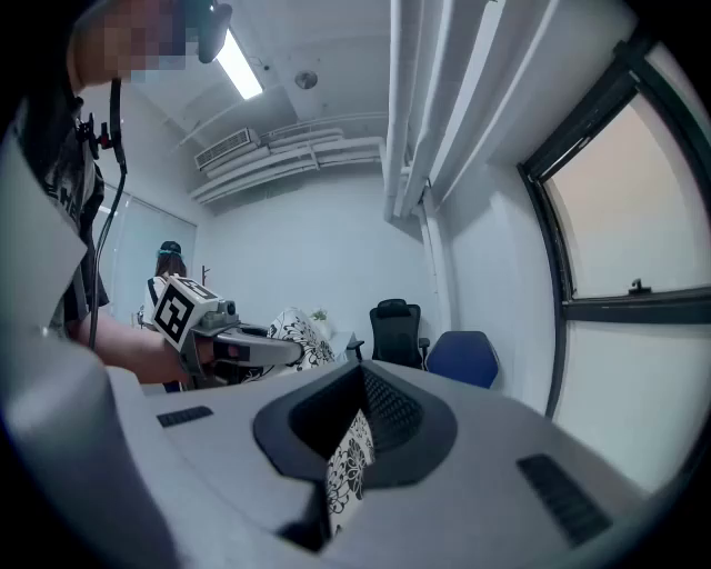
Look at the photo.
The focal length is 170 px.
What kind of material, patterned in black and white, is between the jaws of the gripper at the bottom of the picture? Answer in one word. Fabric
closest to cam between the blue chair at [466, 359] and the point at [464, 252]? The blue chair at [466, 359]
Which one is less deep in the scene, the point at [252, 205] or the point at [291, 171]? The point at [291, 171]
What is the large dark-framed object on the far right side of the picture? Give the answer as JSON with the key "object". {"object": "window"}
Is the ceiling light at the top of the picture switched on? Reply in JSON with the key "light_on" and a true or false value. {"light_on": true}
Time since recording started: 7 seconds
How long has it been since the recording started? 7 seconds
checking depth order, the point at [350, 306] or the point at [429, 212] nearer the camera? The point at [429, 212]
